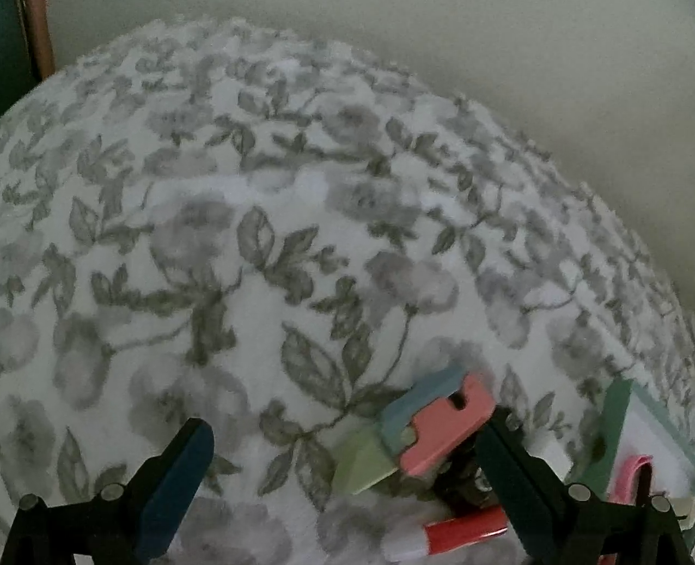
How far back from the lens is the floral bedspread at x=181, y=260?
=> 20.0 centimetres
So which is further, the point at x=337, y=182 or the point at x=205, y=312?
=> the point at x=337, y=182
What's the distance to the point at x=505, y=323 from the camera position?
=> 23.0 centimetres
Judge whether the point at x=281, y=486 lies more than 40 centimetres away from the camera. Yes or no?
=> no
